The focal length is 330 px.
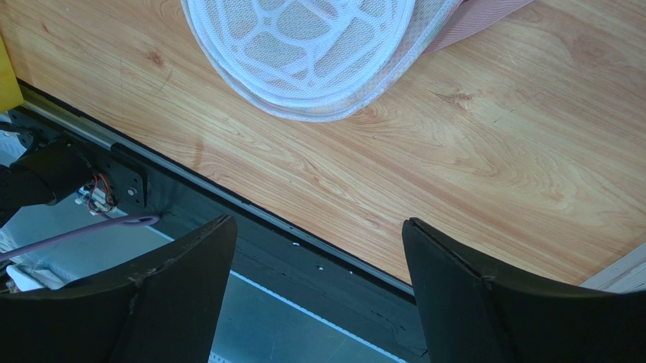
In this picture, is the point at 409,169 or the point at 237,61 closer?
the point at 237,61

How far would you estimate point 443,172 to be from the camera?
266mm

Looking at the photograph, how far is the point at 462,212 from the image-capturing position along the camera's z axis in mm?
282

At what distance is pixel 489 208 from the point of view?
27.1 centimetres

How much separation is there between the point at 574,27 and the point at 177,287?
0.784 feet

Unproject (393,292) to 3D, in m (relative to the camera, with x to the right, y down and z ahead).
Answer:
(0.087, 0.130, 0.377)

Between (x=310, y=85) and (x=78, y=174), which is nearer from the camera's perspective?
(x=310, y=85)

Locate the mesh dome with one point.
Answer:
(303,46)

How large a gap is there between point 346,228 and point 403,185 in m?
0.085

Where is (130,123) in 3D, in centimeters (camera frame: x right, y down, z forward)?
(-21.0, -6.4, 36.2)

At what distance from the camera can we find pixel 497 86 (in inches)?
8.48

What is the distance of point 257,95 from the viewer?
0.246 m

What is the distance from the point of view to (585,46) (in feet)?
0.615

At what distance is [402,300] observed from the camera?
1.235ft

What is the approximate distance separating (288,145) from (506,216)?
0.651 ft

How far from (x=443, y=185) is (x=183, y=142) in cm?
26.7

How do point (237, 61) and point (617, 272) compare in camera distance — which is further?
point (617, 272)

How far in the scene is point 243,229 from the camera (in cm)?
40.2
